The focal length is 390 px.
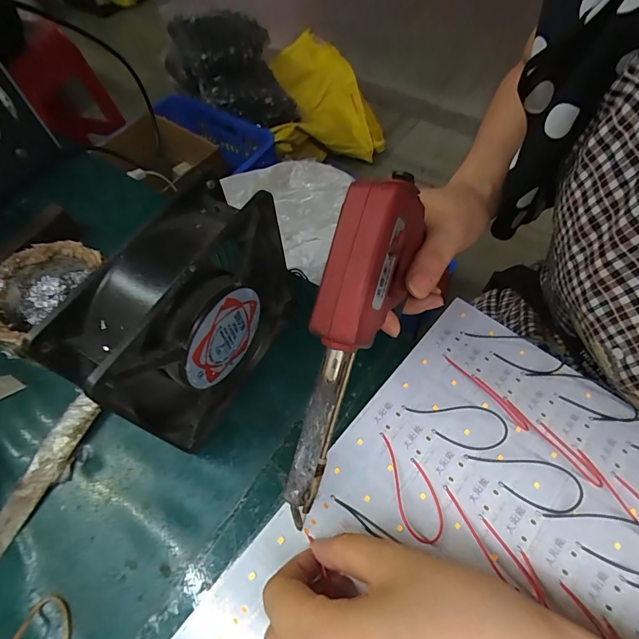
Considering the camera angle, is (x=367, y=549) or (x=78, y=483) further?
(x=78, y=483)

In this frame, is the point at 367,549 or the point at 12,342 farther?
the point at 12,342

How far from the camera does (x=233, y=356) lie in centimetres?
23.2

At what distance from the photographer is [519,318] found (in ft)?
1.236

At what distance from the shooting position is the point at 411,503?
22.5cm

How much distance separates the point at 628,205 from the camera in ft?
0.663

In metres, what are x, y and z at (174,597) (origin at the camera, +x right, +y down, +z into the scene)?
(-0.077, 0.148, 0.209)

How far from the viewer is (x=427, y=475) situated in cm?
23.2

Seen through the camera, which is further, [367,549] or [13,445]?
[13,445]

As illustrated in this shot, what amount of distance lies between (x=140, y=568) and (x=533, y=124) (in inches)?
14.75

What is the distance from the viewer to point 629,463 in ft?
0.756

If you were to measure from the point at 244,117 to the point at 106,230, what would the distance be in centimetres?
98.5

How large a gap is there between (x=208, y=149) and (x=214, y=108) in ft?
0.689

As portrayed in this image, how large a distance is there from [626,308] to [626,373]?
3.7 cm

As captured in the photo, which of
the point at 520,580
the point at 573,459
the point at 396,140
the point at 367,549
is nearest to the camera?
the point at 367,549

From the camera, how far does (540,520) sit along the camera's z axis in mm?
218

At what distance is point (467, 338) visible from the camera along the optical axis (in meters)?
0.273

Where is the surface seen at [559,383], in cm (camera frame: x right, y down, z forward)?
(15.7, 4.1, 25.4)

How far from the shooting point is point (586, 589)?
20.3 centimetres

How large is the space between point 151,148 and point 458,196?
3.455 ft

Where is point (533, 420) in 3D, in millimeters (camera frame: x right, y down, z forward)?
(135, 63, 245)

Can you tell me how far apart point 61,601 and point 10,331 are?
160 mm

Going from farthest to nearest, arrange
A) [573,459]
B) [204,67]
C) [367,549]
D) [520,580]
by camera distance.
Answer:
1. [204,67]
2. [573,459]
3. [520,580]
4. [367,549]
